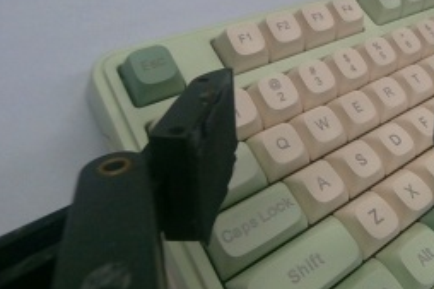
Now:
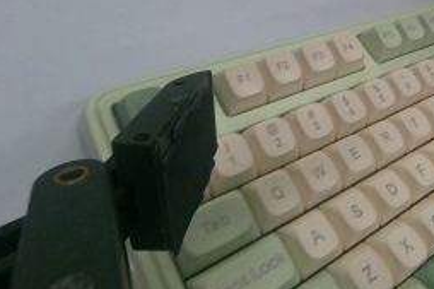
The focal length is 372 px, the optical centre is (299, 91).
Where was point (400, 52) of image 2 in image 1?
[400, 14]
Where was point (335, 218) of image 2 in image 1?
[341, 166]
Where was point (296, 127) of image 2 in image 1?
[298, 82]
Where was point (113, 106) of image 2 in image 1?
[119, 68]
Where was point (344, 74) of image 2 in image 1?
[345, 35]
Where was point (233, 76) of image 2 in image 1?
[234, 35]
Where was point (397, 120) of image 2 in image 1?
[399, 76]
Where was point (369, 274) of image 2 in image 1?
[376, 216]
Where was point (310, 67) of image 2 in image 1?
[310, 27]
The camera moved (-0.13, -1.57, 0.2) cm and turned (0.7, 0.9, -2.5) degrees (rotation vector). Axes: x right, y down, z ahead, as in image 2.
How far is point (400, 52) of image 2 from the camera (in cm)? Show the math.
Same point in image 1: (400, 14)
Lens distortion: small
With the camera's turn undone = (400, 14) rotated by (-0.7, -0.9, 2.5) degrees = (397, 23)
Shift in y = 23 - 52 = -29 px
Pixels from centre = 23 - 91 = -68 px
Depth = (focal length * move down - pixels from centre * move ahead) / shift = (372 * (-1.57) - (-68) * 0.2) / (-29) = (-584.04 - (-13.6)) / (-29) = -570.44 / (-29) = 19.7 cm
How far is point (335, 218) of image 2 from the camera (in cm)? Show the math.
Same point in image 1: (341, 166)
Lens distortion: small
With the camera's turn undone = (341, 166) rotated by (-0.7, -0.9, 2.5) degrees = (332, 172)
Shift in y = 172 - 218 = -46 px
Pixels from centre = 172 - 91 = 81 px
Depth = (focal length * move down - pixels from centre * move ahead) / shift = (372 * (-1.57) - 81 * 0.2) / (-46) = (-584.04 - 16.2) / (-46) = -600.24 / (-46) = 13.0 cm
